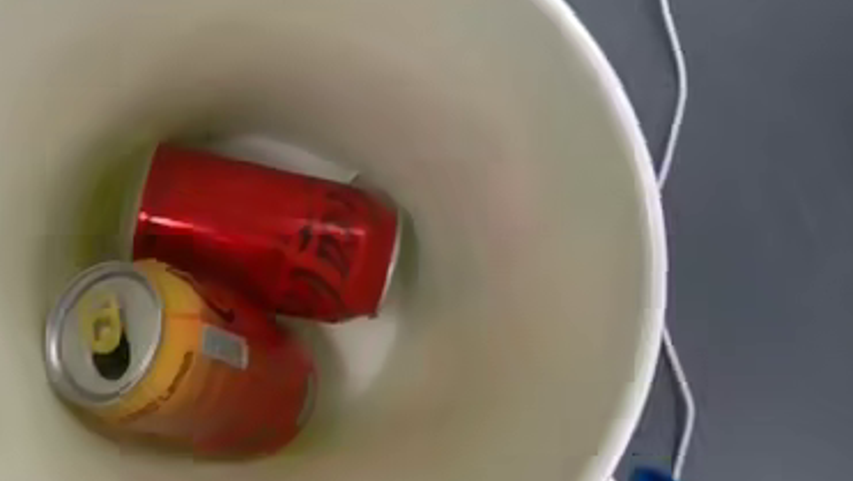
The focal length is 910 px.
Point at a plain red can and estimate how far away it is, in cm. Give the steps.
Position in the image: (270, 231)
Edges: (139, 210), (392, 270)
Size in the image = sqrt((392 - 139)**2 + (270 - 210)**2) = 260 px
Real size ~ 11.0 cm
Distance from the camera = focal length * real size / size in the image = 910 * 11.0 / 260 = 38.5 cm
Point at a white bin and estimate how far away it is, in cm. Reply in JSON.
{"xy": [513, 54], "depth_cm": 25.5}
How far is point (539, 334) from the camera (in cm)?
28.5
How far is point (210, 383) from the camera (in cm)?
32.4
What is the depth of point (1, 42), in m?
0.243
